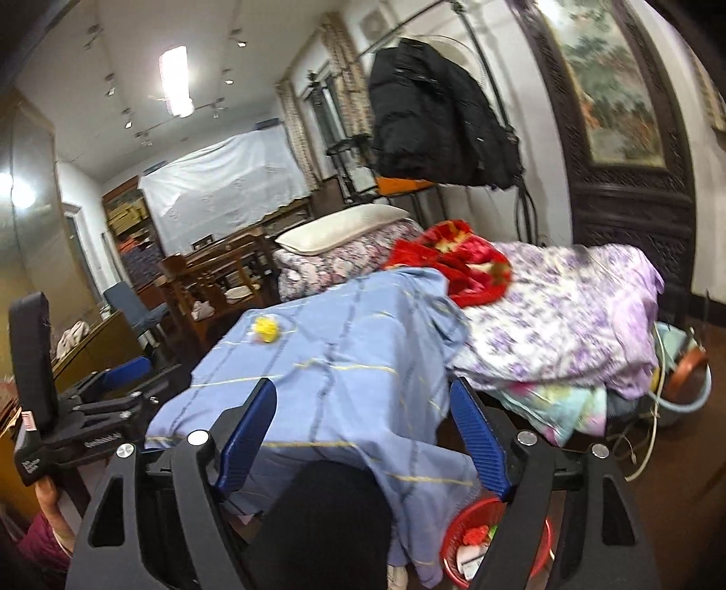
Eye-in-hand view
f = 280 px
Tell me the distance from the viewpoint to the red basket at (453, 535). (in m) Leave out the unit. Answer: 0.386
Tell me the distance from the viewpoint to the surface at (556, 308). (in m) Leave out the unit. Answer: 0.610
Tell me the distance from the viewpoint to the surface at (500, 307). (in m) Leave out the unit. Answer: 0.756
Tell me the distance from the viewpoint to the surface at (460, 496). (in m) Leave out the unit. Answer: 0.396
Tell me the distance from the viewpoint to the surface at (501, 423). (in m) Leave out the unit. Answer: 0.091
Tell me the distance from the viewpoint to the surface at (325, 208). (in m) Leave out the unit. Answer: 3.251
